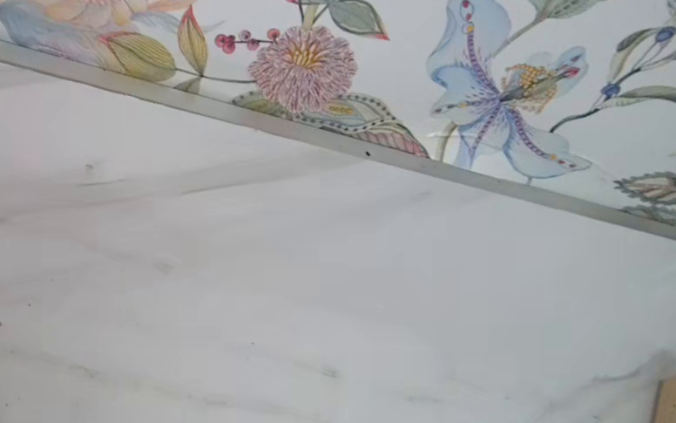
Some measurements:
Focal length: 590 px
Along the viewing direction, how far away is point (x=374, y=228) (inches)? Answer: It's roughly 20.5 inches from the lens.
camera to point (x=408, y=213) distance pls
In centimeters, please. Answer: Somewhere near 54.7 centimeters.
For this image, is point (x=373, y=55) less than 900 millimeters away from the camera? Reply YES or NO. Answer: YES
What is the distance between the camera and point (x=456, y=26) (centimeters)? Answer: Close to 51.6 centimeters.
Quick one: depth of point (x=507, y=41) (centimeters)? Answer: That's 53.4 centimeters.
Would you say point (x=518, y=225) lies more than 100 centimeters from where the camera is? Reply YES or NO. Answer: NO
